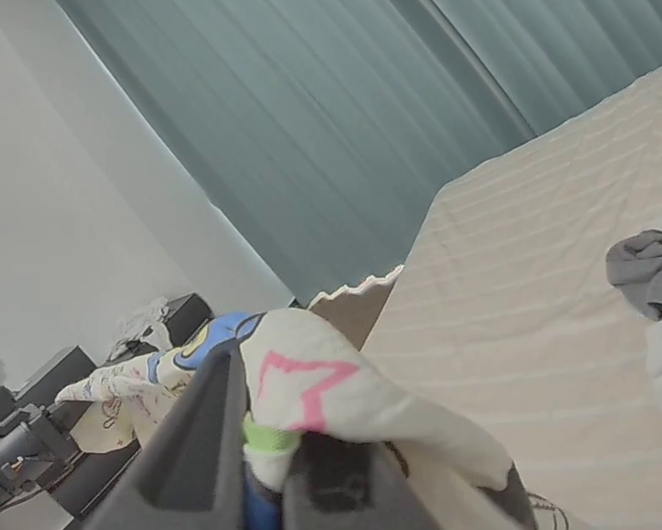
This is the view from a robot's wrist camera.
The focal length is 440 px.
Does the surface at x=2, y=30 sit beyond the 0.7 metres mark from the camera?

Yes

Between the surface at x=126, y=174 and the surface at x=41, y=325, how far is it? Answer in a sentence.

The estimated distance from the surface at x=126, y=174 to the surface at x=41, y=325 is 0.92 metres.

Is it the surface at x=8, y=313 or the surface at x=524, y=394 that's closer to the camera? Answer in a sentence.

Of the two, the surface at x=8, y=313 and the surface at x=524, y=394, the one nearest the camera is the surface at x=524, y=394.

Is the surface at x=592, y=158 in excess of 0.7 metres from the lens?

Yes

